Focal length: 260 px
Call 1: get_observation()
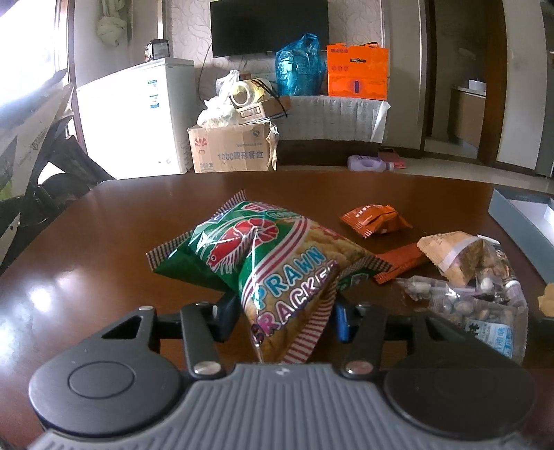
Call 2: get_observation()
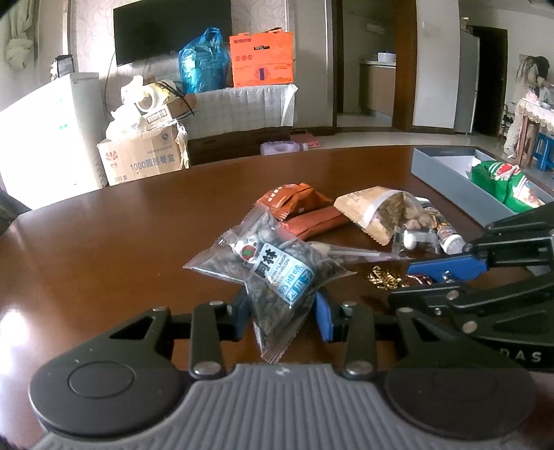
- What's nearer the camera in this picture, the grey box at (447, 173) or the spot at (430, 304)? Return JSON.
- {"result": "spot at (430, 304)"}
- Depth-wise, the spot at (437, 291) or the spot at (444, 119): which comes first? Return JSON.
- {"result": "spot at (437, 291)"}
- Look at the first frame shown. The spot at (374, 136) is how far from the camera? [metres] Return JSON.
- {"result_m": 1.63}
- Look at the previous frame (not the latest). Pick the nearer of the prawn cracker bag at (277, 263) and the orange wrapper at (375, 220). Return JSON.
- {"result": "prawn cracker bag"}
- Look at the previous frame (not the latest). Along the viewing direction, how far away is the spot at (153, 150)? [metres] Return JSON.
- {"result_m": 1.55}
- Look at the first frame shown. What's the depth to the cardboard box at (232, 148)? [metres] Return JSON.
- {"result_m": 1.40}
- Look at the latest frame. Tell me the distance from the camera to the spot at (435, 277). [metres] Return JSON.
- {"result_m": 0.16}
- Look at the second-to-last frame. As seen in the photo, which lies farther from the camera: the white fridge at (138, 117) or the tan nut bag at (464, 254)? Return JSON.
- {"result": "white fridge"}
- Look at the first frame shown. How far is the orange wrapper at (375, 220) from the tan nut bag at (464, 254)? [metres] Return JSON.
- {"result_m": 0.11}
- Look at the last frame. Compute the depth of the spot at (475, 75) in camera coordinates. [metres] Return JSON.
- {"result_m": 2.37}
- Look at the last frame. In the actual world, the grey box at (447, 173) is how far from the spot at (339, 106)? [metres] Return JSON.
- {"result_m": 3.43}
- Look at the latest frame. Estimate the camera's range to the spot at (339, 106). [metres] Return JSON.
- {"result_m": 3.22}
